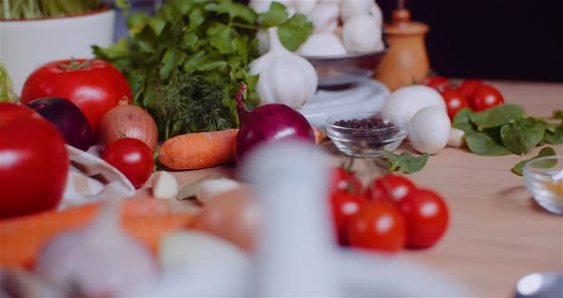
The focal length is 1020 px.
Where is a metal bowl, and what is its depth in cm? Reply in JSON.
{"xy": [345, 68], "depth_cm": 98.9}
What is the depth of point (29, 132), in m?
0.686
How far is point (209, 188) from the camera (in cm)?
75.2
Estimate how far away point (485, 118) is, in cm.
92.5
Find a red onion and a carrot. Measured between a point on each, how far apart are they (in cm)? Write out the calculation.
Red onion: at (269, 126), depth ≈ 80.3 cm
Carrot: at (198, 150), depth ≈ 84.4 cm
Difference in the image plane ≈ 6.2 cm
Depth difference = 84.4 − 80.3 = 4.1 cm
Straight-line distance = √(difference in the image plane² + depth difference²) = √(6.2² + 4.1²) = 7.4 cm
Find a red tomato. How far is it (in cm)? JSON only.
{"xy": [79, 86], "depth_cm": 91.7}
